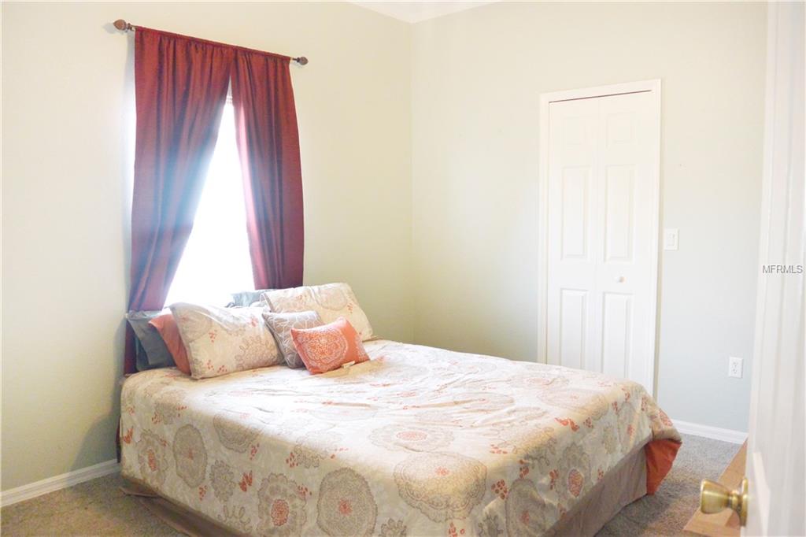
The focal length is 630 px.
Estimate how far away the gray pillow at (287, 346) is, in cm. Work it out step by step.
Edges: (265, 323), (322, 323)
Physical size: about 31.3 cm
Size in the image = 322 - 265 = 57 px
Depth = focal length * physical size / size in the image = 630 * 31.3 / 57 = 345.9 cm
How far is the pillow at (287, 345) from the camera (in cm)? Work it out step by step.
Edges: (265, 324), (322, 324)
Physical size: about 31.3 cm
Size in the image = 322 - 265 = 57 px
Depth = focal length * physical size / size in the image = 630 * 31.3 / 57 = 345.9 cm
